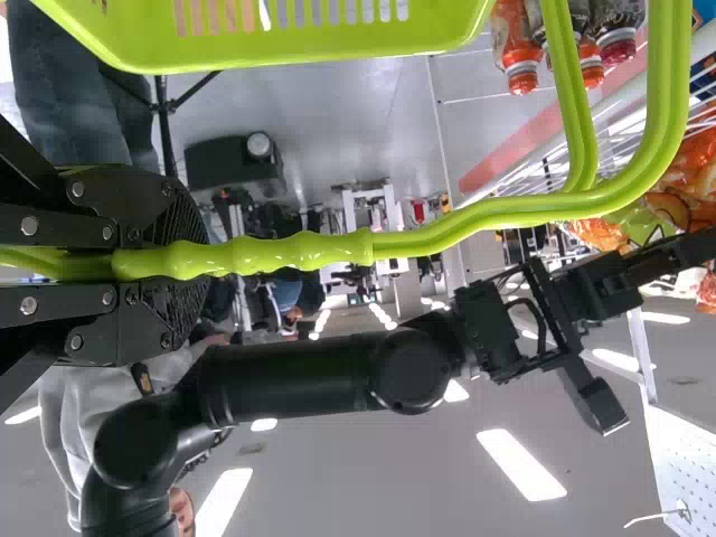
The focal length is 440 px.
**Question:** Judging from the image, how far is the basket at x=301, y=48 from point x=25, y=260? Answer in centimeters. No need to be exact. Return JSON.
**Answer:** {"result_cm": 27}

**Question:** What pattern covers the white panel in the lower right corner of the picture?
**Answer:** Rows of small holes

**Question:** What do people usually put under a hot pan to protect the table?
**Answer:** A trivet

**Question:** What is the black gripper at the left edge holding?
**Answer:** A lime green handle

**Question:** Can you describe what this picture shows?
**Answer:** A gripper holds the lime green handle of a shopping basket while a black robot arm reaches toward shelves of packaged snacks, with people and equipment in a large bright room behind.

